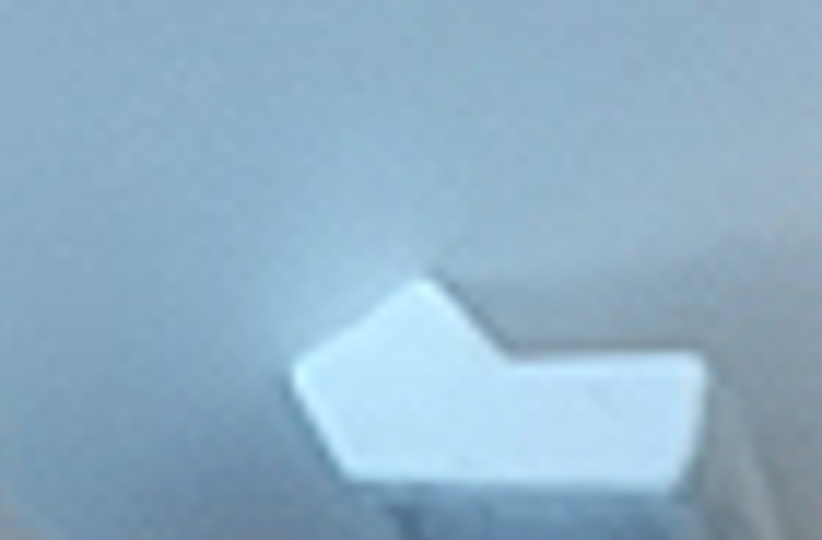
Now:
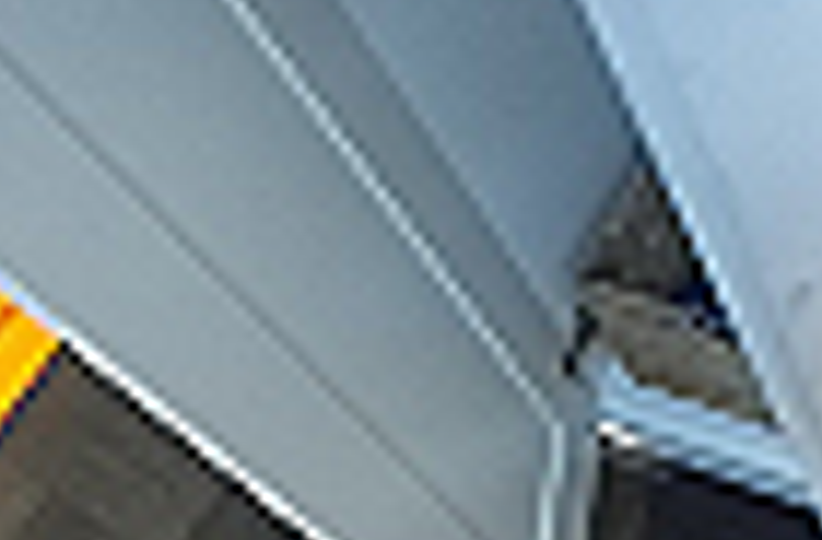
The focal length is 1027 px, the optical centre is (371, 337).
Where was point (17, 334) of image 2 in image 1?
out of view
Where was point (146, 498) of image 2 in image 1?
out of view
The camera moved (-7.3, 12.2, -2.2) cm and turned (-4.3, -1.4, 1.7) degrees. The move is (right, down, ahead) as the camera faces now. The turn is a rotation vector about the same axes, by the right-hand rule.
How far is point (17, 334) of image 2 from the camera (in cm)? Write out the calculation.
Match in image 1: out of view, so can't triangulate
Depth ≈ 205.6 cm
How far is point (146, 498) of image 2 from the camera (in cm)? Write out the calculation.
Match in image 1: out of view, so can't triangulate
Depth ≈ 166.2 cm
